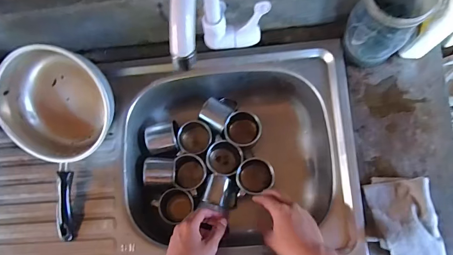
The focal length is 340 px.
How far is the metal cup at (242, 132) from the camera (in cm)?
70.0
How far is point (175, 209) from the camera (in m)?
0.673
